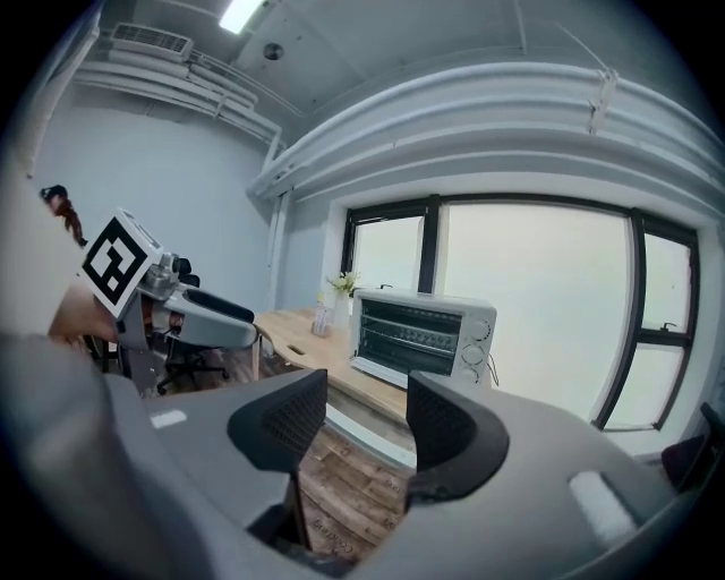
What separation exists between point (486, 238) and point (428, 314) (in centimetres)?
104.9

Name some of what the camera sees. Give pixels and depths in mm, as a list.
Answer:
- toaster oven (425, 334): 460 mm

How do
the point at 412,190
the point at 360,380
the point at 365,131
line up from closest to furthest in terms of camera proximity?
1. the point at 360,380
2. the point at 365,131
3. the point at 412,190

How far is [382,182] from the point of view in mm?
1247

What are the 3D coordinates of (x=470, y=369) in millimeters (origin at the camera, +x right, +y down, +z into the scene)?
(257, 204, 354)

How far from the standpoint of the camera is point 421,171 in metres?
1.057

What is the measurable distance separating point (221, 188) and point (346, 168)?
1496 mm

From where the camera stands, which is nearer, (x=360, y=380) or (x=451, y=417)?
(x=451, y=417)

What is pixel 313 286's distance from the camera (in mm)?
1671

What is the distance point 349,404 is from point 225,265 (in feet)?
6.828

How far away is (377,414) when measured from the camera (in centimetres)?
38.4

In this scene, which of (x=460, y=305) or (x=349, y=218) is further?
(x=349, y=218)

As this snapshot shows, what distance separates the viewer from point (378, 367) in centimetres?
52.0

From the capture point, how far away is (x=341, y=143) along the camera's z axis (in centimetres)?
104.3

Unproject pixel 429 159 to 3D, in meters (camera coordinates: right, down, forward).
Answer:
(0.465, -0.915, 1.016)

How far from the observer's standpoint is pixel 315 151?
3.522ft

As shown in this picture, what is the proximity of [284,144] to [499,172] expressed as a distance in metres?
2.452

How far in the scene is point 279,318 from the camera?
3.398 ft
